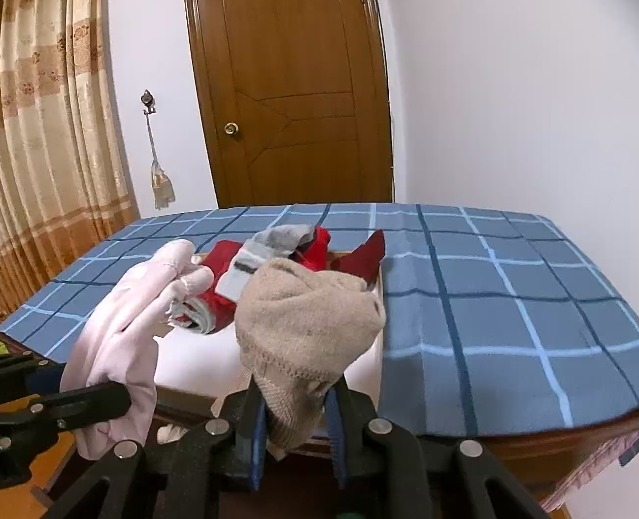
In this picture, how far from the camera is the point at [394, 364]? Tell me briefly. It's roughly 23.0 cm from the lens.
Depth estimate for the point at [60, 339], please. Tell me briefly. Close to 28.0 cm.
In this picture, how far from the camera is the point at [241, 123]? Tell me briefly. About 112.8 cm.
If you measured straight from the point at [394, 364] to the point at [175, 116] with a ruler, what would you get? Tell me briefly. Roughly 129.9 cm in a straight line.
